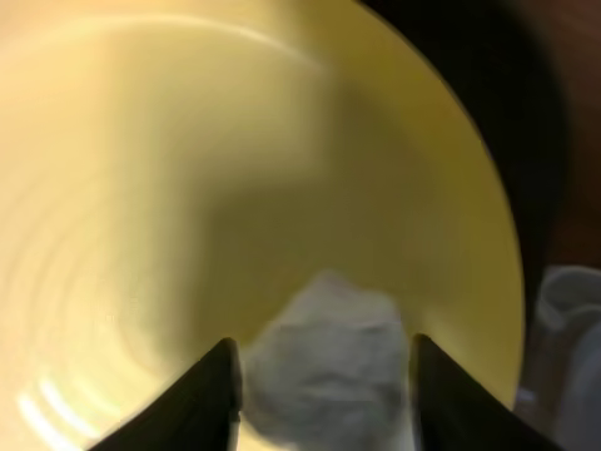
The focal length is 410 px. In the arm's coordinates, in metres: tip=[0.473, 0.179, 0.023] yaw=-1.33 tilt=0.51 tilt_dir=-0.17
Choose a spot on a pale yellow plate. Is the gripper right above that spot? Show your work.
Pale yellow plate: at (193, 150)
Where the gripper would land: (316, 373)
Offset right in the picture ≈ -0.031 m
Offset up in the picture ≈ 0.056 m
Picture right, in the arm's axes = (cos(yaw), sin(yaw)) = (cos(-1.33), sin(-1.33)) = (0.238, -0.971)
Picture up, in the arm's axes = (-sin(yaw), cos(yaw)) = (0.971, 0.238)
Move = offset right · picture right + offset up · picture up = -0.031 · (0.238, -0.971) + 0.056 · (0.971, 0.238) = (0.047, 0.043) m
Target = tip + move = (0.473, 0.179) + (0.047, 0.043) = (0.520, 0.222) m
Length of the move = √(0.047² + 0.043²) = 0.064 m
Lined up (within 0.02 m)? 0.064 ≥ 0.02, so no
